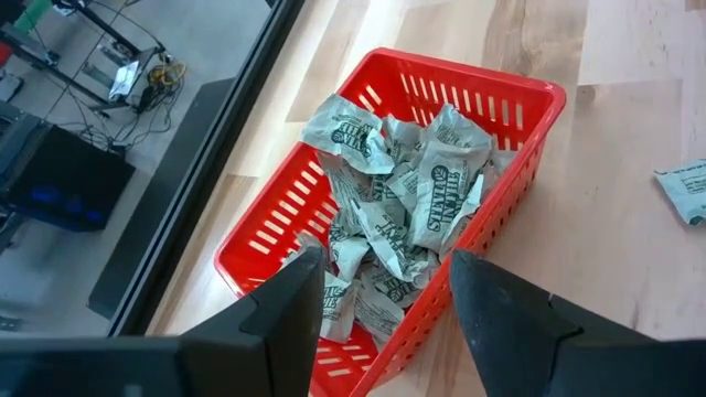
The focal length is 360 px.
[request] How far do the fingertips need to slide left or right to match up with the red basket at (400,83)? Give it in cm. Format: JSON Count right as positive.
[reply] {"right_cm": 1.5}
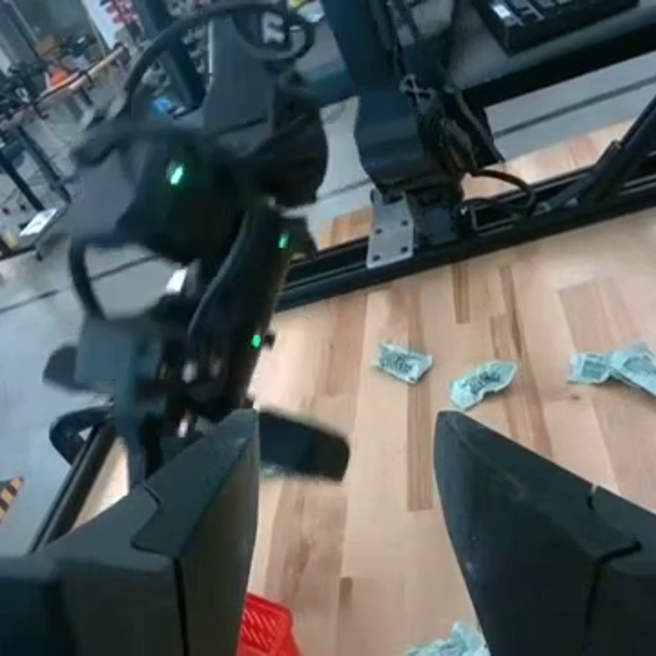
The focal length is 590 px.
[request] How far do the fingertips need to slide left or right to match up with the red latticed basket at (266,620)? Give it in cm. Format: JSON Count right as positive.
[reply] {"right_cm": -2.6}
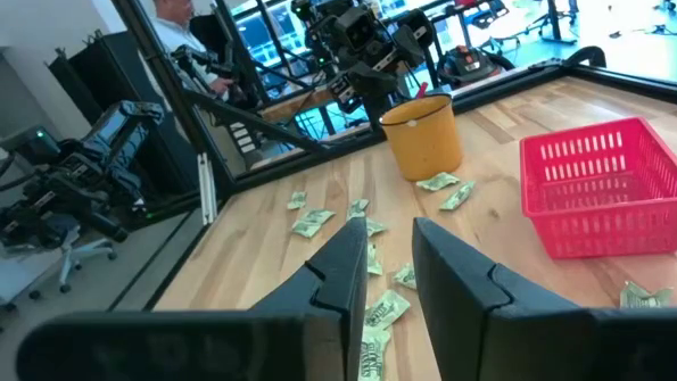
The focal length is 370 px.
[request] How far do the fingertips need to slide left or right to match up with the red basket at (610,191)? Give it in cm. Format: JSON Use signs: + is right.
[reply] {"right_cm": 23.3}
